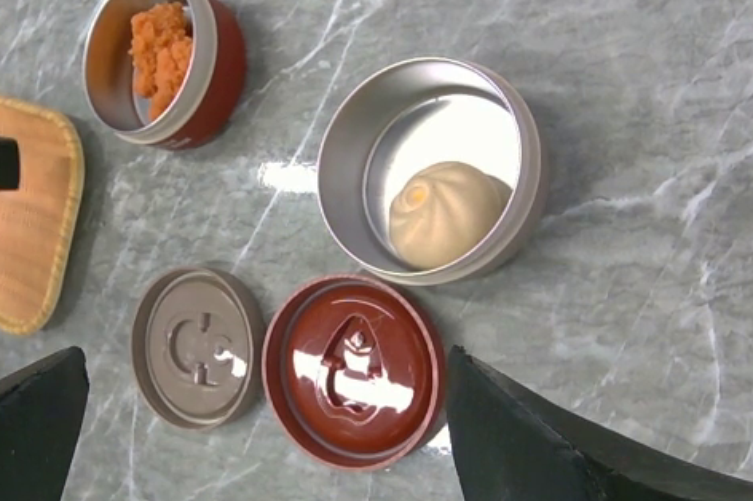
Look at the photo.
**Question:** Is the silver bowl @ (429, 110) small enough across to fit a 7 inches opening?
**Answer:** yes

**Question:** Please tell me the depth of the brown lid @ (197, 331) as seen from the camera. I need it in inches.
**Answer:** 18.0 inches

